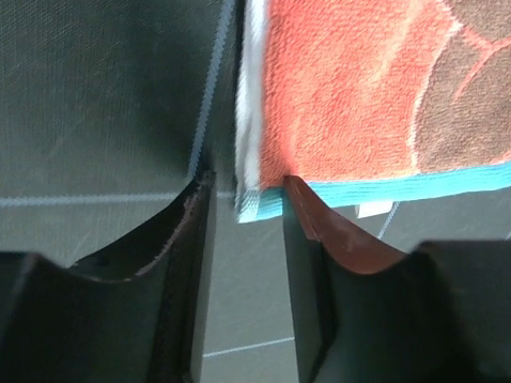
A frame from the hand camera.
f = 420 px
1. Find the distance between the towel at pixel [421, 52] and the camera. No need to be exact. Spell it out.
fourteen centimetres
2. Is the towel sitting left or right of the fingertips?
right
